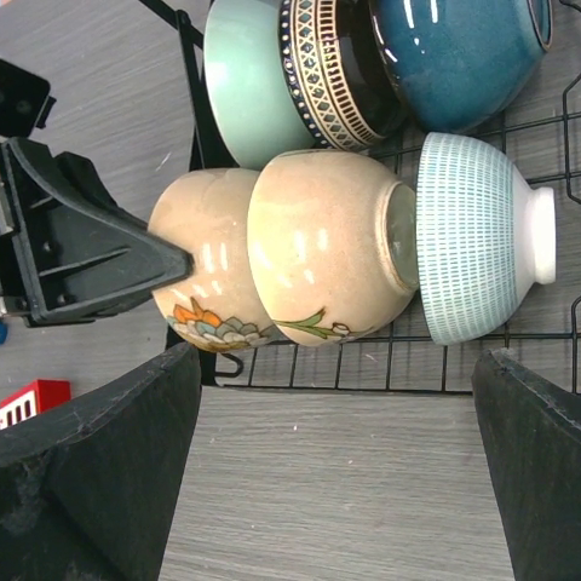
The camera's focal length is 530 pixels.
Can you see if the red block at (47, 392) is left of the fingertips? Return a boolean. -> True
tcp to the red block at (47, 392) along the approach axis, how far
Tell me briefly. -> About 0.161 m along the axis.
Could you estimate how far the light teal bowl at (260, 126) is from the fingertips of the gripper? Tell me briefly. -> Distance is 0.221 m.
